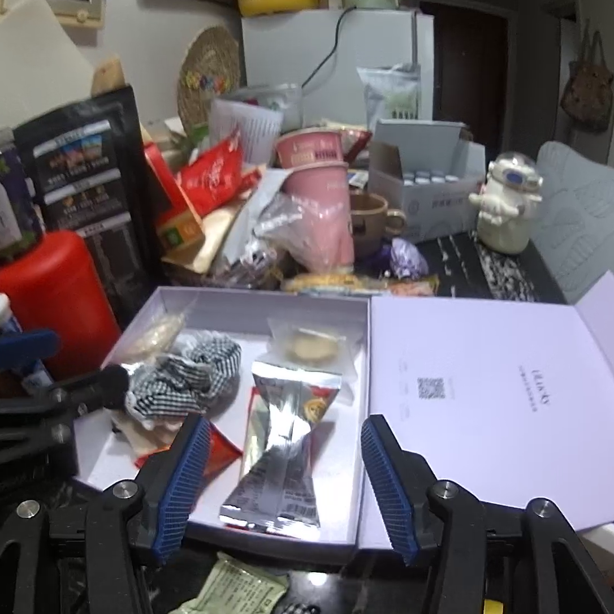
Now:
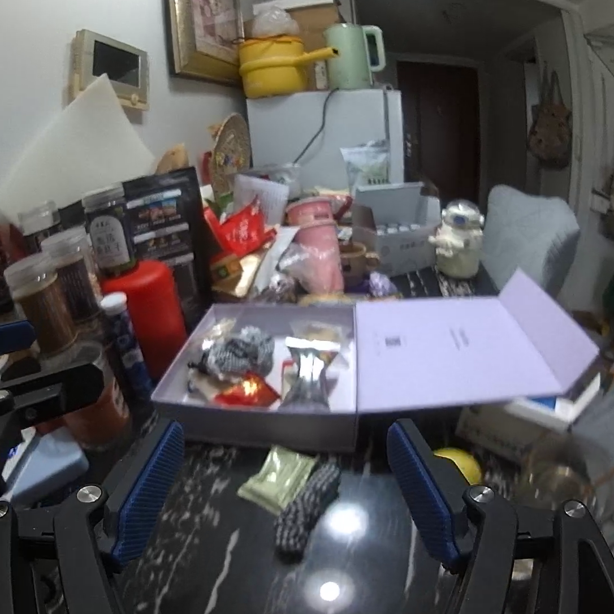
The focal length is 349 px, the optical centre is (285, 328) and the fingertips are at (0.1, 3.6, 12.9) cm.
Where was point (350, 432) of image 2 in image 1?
[343, 553]
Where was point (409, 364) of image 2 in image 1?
[458, 433]
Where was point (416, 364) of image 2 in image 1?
[468, 434]
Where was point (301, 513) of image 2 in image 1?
out of view
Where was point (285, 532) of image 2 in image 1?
out of view
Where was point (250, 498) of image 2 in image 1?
out of view
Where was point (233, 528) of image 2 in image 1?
out of view
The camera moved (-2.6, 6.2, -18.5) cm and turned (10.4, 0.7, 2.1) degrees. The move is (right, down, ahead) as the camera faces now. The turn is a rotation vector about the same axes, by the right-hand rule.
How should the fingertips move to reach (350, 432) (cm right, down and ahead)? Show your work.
In image 1: (343, 553)
Lens distortion: too large to triangulate
Estimated depth ~ 33.5 cm
Right of the camera ~ 6.5 cm
Down from the camera ~ 10.4 cm
Offset = (right, down, depth) - fingertips = (6.5, 10.4, 33.5) - (0.1, 3.6, 12.9) = (6.4, 6.8, 20.6) cm
Between the fingers? no
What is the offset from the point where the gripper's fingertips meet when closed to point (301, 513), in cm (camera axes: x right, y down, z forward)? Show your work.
In image 1: out of view, so can't triangulate
Estimated depth ~ 26.1 cm
Right of the camera ~ 1.3 cm
Down from the camera ~ 15.4 cm
Offset = (right, down, depth) - fingertips = (1.3, 15.4, 26.1) - (0.1, 3.6, 12.9) = (1.2, 11.8, 13.2) cm
Between the fingers? no
